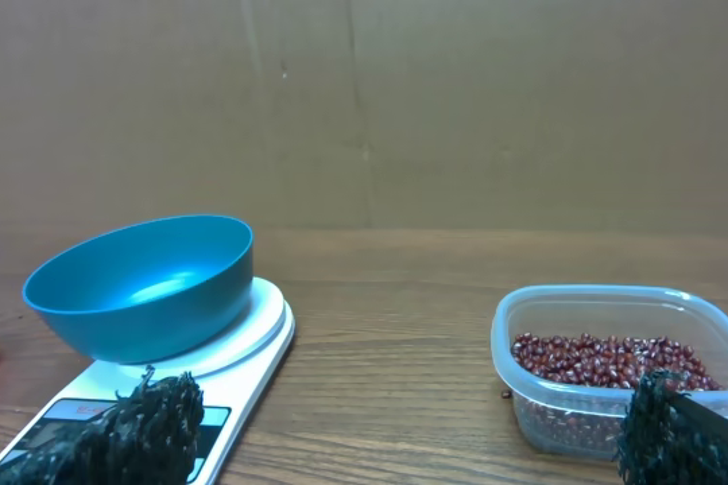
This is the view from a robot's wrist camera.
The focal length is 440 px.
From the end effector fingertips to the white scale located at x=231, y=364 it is 299 millimetres.
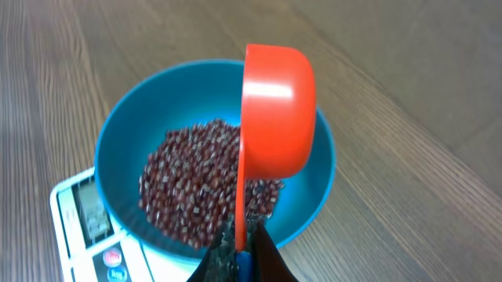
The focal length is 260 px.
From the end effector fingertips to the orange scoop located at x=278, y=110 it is 47 millimetres.
